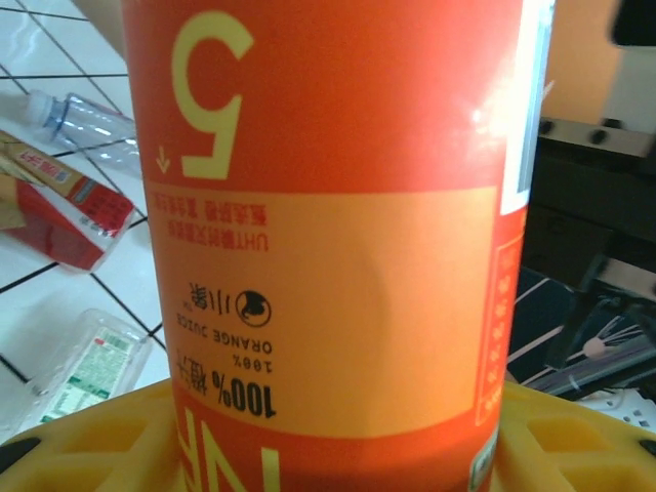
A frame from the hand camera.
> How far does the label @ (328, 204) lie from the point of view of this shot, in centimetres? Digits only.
4.4
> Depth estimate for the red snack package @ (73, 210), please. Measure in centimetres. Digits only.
31.5
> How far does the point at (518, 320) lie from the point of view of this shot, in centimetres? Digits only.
65.3
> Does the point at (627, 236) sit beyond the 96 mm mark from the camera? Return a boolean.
True
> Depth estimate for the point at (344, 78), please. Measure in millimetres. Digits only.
41
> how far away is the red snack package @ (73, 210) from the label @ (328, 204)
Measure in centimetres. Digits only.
33.6
